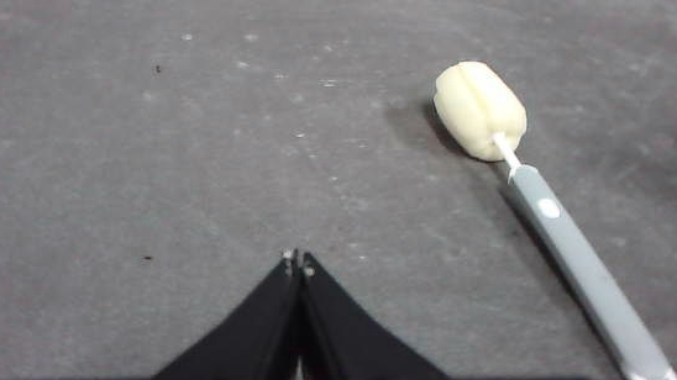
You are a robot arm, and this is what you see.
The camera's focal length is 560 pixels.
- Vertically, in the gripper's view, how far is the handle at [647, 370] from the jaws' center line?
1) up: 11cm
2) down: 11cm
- 2
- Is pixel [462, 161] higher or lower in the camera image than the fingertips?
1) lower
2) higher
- 2
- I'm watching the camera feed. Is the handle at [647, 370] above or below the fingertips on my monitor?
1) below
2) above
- 1
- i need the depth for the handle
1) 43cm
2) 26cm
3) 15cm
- 2
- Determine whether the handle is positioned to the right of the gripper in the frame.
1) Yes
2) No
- 1
